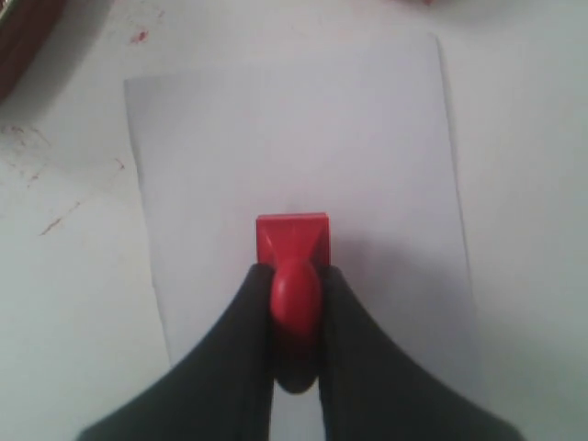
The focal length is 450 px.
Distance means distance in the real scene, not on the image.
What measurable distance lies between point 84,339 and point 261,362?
0.102 meters

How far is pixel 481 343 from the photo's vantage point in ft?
0.520

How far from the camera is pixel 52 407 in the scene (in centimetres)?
16.1

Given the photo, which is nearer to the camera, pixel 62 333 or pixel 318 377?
pixel 318 377

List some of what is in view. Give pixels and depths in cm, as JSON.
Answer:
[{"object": "red stamp", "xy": [292, 241], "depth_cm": 11.5}, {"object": "white paper", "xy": [304, 146], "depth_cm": 16.0}]

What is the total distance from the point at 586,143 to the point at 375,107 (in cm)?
7.4

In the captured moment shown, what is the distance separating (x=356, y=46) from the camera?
16.0 cm

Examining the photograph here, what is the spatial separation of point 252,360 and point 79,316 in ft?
0.357

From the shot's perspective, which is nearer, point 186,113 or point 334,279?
point 334,279

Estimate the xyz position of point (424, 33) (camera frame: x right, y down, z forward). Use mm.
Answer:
(46, -58, 160)

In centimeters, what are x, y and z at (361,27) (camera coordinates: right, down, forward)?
(2.4, -6.1, 16.0)

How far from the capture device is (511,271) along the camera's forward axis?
15.8 centimetres

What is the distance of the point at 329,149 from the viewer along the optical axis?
160 mm

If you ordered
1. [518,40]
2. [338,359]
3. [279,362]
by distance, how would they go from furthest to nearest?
[518,40], [279,362], [338,359]

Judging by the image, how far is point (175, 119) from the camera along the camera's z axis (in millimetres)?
161

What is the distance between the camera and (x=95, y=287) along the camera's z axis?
161mm

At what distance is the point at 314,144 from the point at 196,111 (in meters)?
0.044

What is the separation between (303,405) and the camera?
159 millimetres
